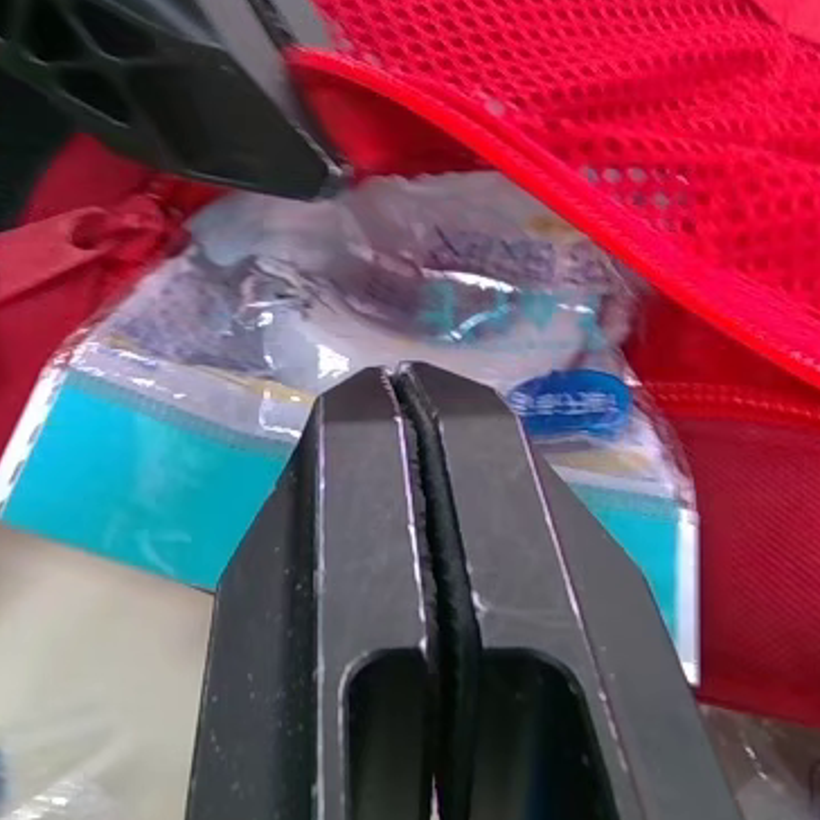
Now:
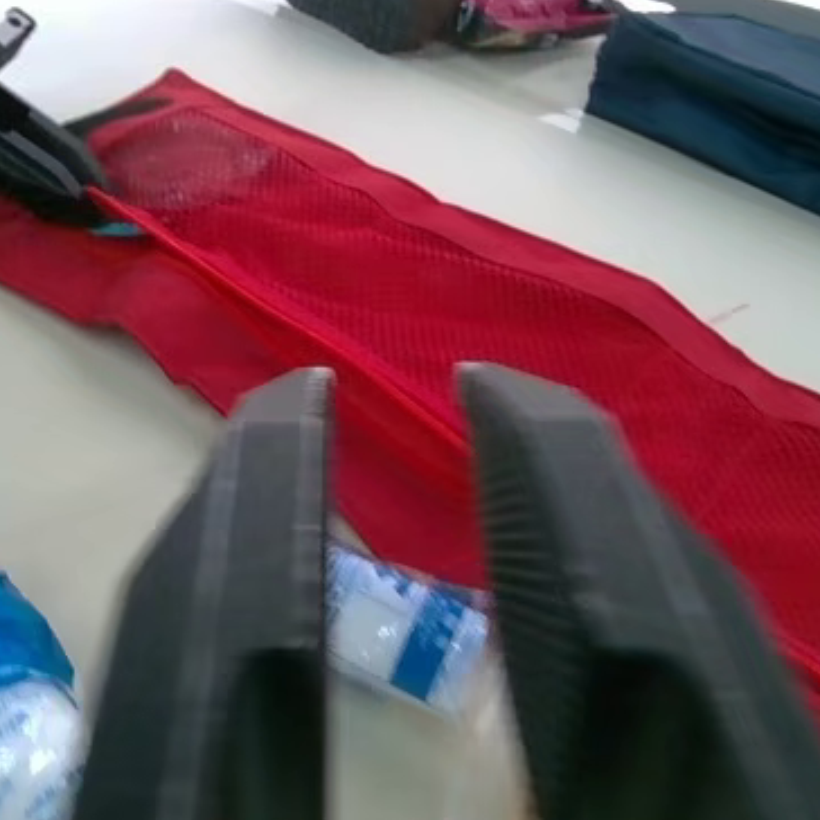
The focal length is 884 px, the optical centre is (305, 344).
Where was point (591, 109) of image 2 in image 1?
out of view
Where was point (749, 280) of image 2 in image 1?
out of view
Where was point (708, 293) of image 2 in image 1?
out of view
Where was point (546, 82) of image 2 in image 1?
out of view
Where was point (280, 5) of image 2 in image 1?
out of view
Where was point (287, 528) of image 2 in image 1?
on the gripper
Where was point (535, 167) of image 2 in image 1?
out of view
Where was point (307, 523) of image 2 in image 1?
on the gripper
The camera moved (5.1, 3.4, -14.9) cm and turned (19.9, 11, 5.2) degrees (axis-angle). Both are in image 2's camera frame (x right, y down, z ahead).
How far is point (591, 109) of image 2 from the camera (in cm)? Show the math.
Match in image 1: out of view, so can't triangulate
Estimated depth ≈ 56.0 cm
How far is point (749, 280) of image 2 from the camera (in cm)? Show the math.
Match in image 1: out of view, so can't triangulate
Estimated depth ≈ 41.3 cm
